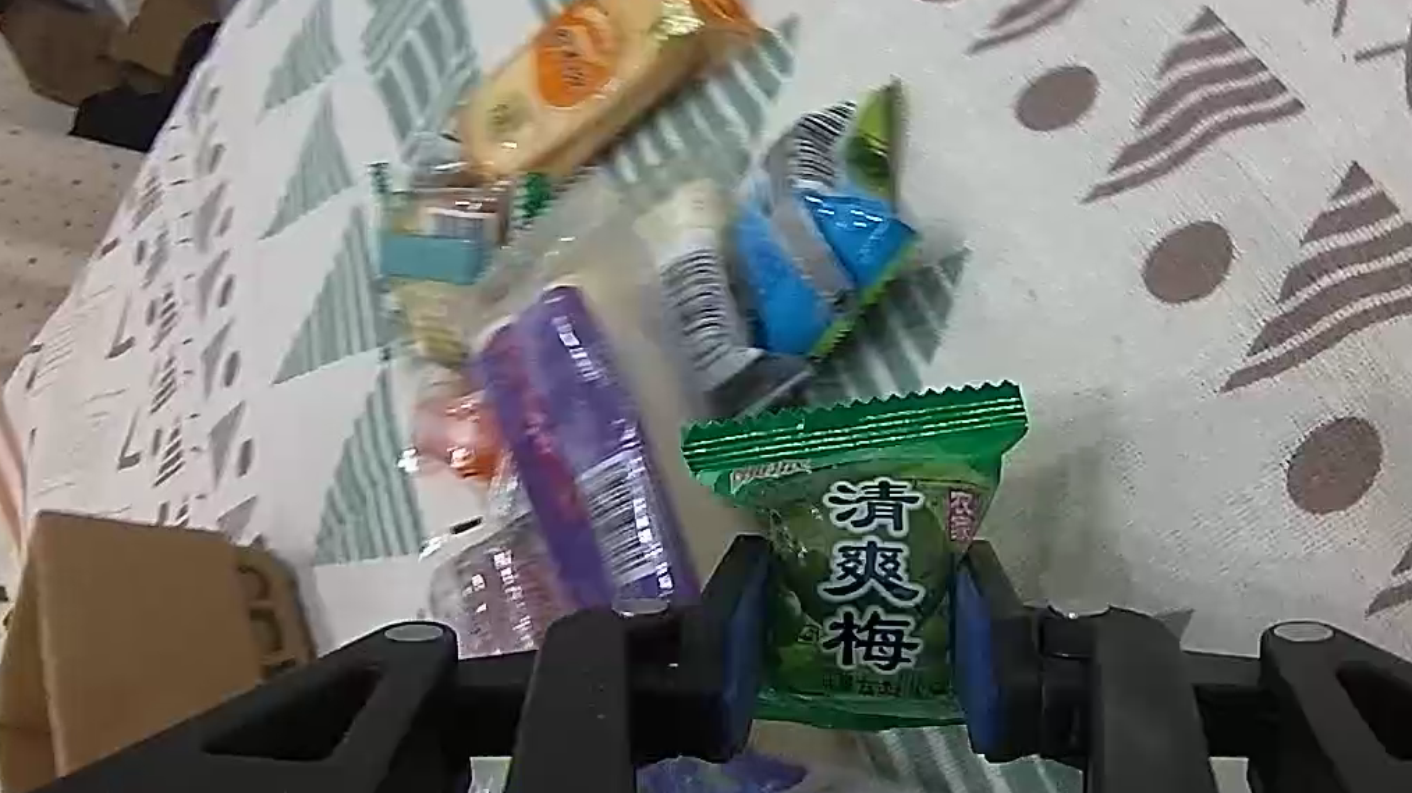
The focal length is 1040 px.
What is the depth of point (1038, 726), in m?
0.095
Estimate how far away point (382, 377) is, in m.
0.323
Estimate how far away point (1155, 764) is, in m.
0.069
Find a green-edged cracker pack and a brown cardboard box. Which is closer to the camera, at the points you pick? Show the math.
Green-edged cracker pack: at (869, 497), depth ≈ 12.9 cm
Brown cardboard box: at (134, 628), depth ≈ 25.1 cm
Comparison: 12.9 < 25.1
Answer: green-edged cracker pack
